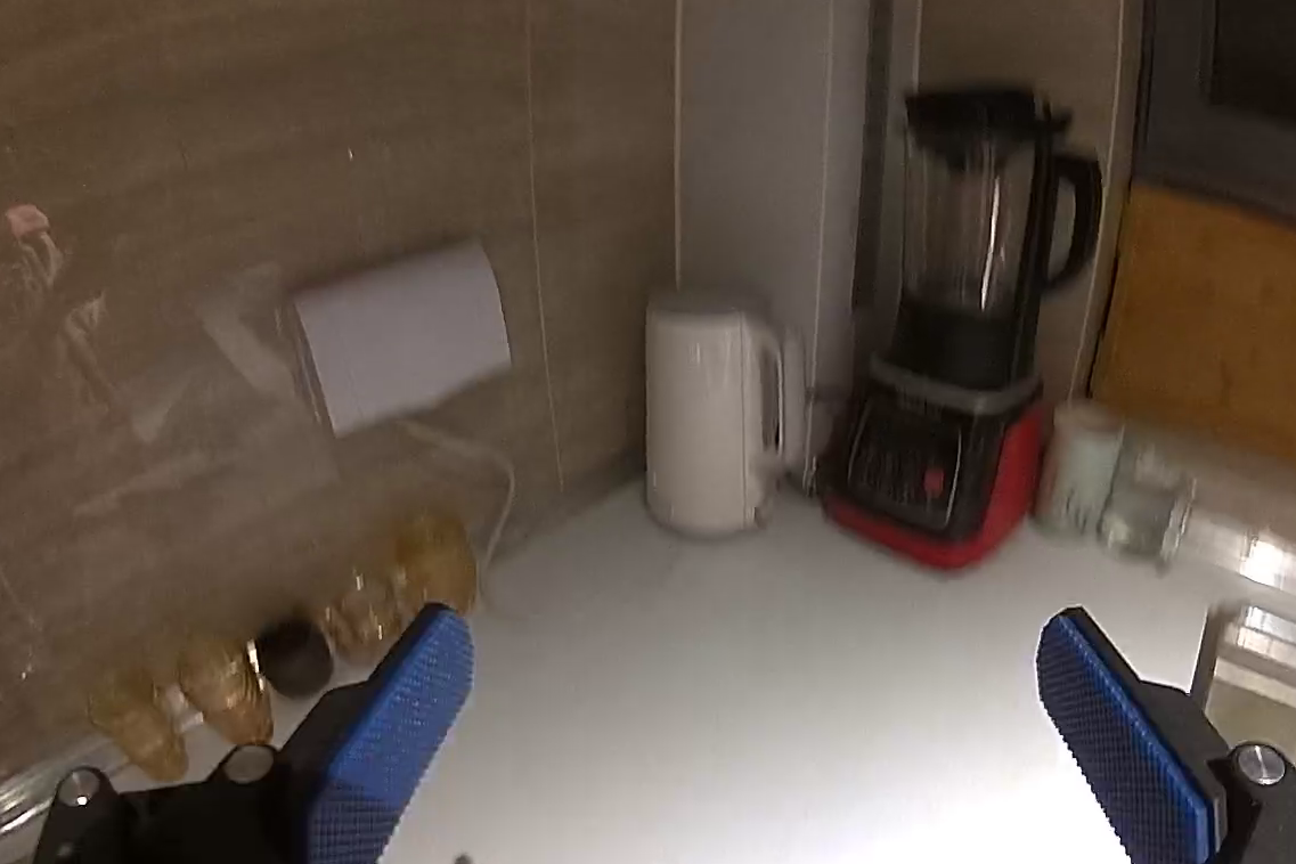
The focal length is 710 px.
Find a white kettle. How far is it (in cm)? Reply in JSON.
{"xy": [724, 378], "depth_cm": 68.1}
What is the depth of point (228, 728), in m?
0.431
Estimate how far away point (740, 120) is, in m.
0.708
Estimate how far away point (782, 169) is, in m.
0.702
